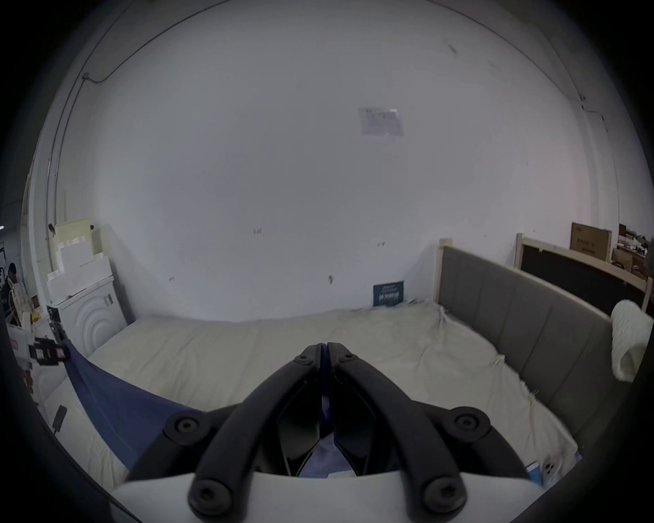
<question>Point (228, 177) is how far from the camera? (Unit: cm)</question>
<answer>83.8 cm.</answer>
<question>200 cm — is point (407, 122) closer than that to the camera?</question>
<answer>Yes.</answer>
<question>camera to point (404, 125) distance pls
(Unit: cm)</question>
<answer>80.2 cm.</answer>
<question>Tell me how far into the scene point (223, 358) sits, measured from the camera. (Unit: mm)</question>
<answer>663 mm.</answer>
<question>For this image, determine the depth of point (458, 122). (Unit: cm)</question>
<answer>78.2 cm.</answer>
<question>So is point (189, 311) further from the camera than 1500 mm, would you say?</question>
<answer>No.</answer>
